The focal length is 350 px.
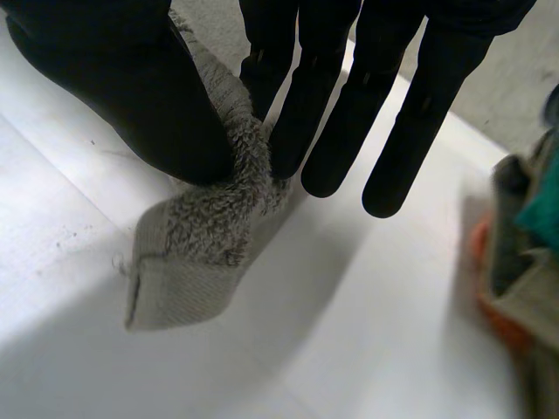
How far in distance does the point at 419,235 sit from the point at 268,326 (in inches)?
5.62

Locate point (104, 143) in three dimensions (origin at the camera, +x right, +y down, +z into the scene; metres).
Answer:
(-0.085, -0.031, 0.170)

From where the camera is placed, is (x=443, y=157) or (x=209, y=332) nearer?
(x=209, y=332)

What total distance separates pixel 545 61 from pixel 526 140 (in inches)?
4.32

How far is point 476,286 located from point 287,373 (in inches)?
6.18

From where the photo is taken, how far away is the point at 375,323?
16.7cm

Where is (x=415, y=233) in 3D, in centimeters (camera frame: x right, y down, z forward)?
(9.5, 1.8, 23.6)

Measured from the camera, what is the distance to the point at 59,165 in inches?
5.93

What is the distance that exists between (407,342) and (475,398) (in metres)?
0.04

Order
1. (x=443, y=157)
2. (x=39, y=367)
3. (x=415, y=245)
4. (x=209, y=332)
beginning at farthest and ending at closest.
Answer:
1. (x=443, y=157)
2. (x=415, y=245)
3. (x=209, y=332)
4. (x=39, y=367)

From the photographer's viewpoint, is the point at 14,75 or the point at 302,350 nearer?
the point at 302,350

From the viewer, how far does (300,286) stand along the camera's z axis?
162 millimetres

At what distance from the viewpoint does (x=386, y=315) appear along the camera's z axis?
17.3cm

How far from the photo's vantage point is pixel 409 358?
0.16m

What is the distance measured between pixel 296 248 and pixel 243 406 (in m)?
0.08

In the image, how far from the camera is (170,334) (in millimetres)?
123

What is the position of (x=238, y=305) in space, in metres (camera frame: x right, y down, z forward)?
(-0.016, 0.041, 0.142)

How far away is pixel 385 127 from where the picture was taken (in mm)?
345

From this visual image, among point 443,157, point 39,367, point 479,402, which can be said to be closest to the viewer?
point 39,367

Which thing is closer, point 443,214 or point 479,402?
point 479,402

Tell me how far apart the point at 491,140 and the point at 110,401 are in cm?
59.9

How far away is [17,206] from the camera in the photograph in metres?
0.13

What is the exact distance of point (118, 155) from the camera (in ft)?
0.55
